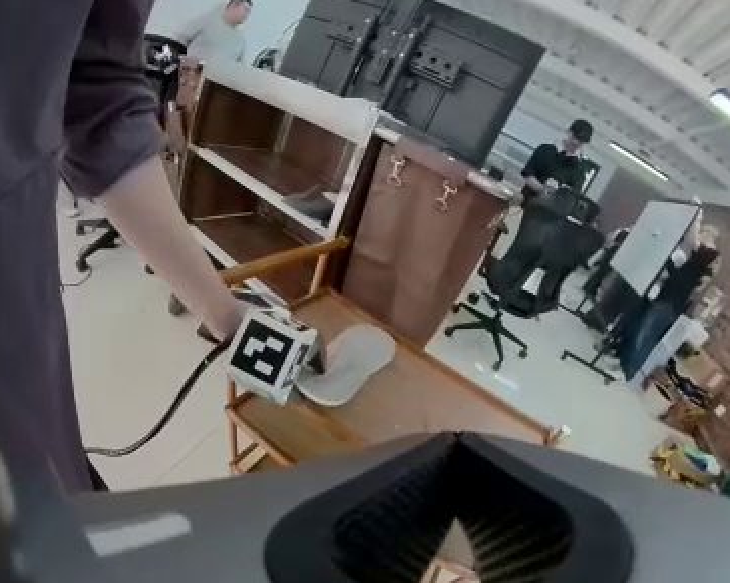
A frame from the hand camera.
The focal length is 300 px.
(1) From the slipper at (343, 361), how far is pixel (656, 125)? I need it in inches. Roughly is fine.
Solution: 191
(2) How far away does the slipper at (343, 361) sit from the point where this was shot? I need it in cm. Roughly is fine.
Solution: 59
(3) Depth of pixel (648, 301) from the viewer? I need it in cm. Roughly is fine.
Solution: 180
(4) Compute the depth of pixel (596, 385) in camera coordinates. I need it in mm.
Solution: 1908
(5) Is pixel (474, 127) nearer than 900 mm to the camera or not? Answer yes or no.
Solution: no
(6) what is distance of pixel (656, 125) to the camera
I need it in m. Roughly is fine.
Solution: 2.47
